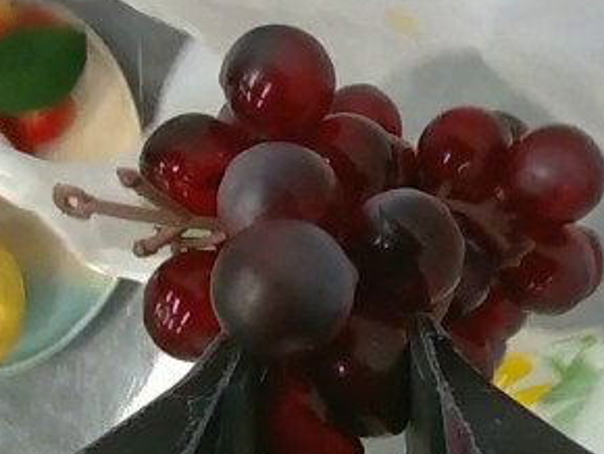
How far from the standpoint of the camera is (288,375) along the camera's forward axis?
12.9cm

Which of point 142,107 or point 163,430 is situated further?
point 142,107

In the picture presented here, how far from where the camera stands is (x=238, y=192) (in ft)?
0.436

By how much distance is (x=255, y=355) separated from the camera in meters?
0.119

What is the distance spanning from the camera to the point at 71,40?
1.224 feet

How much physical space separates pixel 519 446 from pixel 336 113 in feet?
0.315

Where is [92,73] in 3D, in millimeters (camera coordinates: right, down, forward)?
(-109, -81, 434)

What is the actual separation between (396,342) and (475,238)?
0.125ft

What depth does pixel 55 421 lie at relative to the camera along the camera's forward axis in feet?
1.443

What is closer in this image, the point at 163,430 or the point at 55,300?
the point at 163,430

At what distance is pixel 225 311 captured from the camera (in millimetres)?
117

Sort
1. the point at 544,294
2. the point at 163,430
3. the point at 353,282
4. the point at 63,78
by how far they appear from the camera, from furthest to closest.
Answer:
the point at 63,78, the point at 544,294, the point at 353,282, the point at 163,430

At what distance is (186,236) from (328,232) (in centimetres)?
3.9

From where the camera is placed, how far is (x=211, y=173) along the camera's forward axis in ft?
0.506

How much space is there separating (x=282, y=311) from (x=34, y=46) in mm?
282

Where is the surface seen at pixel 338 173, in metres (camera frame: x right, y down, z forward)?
(0.007, -0.010, 0.148)

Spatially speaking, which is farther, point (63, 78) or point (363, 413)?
point (63, 78)

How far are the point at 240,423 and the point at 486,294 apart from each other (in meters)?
0.077

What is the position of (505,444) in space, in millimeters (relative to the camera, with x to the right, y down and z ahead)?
(22, 23, 86)

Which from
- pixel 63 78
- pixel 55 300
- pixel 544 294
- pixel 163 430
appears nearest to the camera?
pixel 163 430

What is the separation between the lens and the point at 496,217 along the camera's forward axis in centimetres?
16.2

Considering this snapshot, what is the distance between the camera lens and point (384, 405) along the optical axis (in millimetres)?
131

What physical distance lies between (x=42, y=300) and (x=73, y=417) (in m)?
0.064
